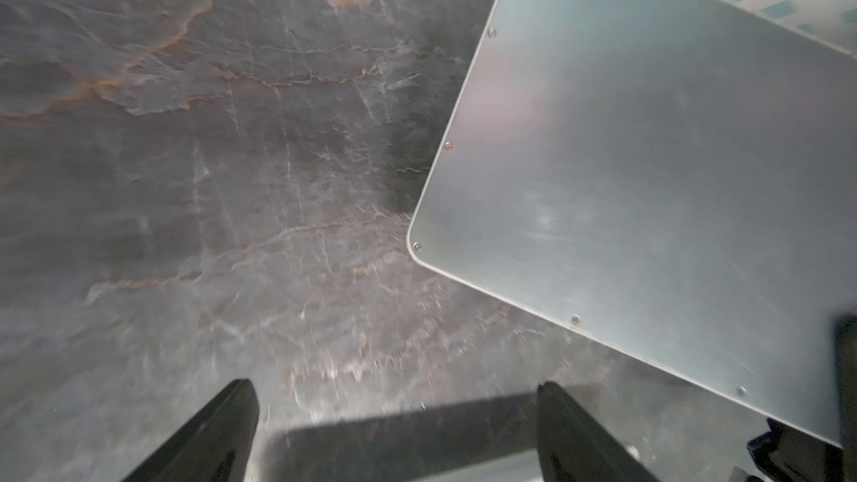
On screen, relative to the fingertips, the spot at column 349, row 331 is higher.
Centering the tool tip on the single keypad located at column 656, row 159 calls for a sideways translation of 0.12 m right.
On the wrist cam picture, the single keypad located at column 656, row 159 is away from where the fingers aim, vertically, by 0.04 m up.
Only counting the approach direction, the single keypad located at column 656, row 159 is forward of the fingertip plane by 0.08 m.
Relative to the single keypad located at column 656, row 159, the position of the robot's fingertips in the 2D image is lower.
